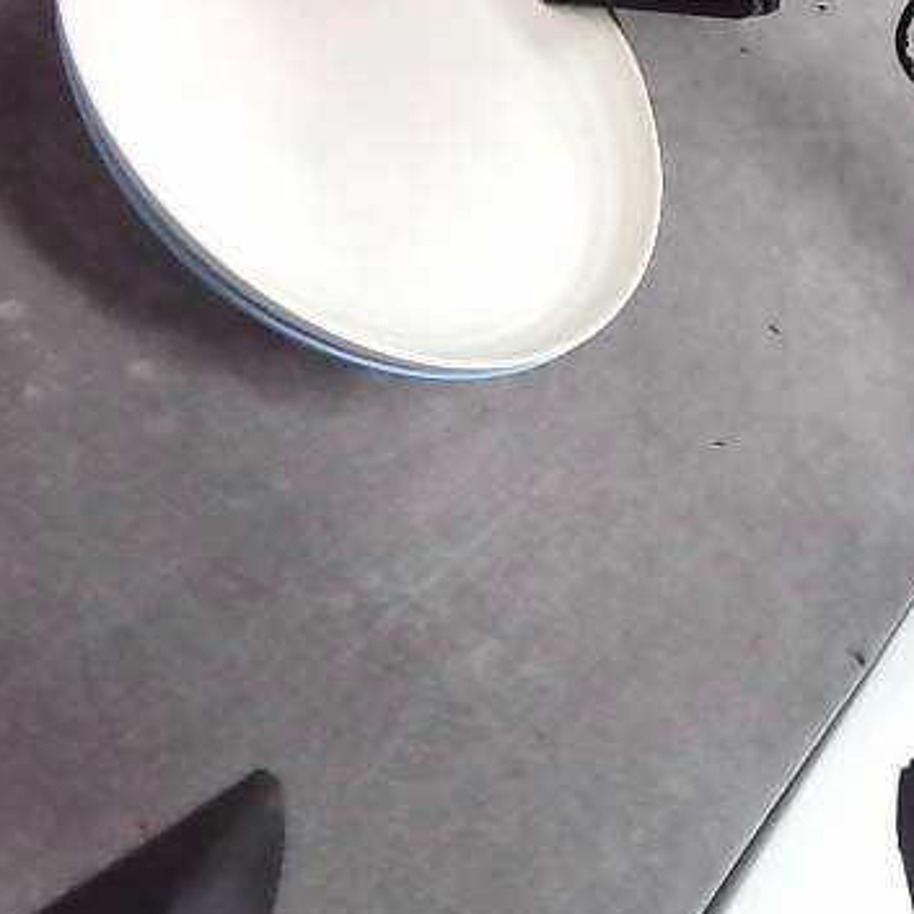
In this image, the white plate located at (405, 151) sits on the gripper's left.
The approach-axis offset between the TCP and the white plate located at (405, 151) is 34.1 cm.
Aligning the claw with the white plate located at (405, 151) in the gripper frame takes 7.0 cm left and 4.6 cm up.
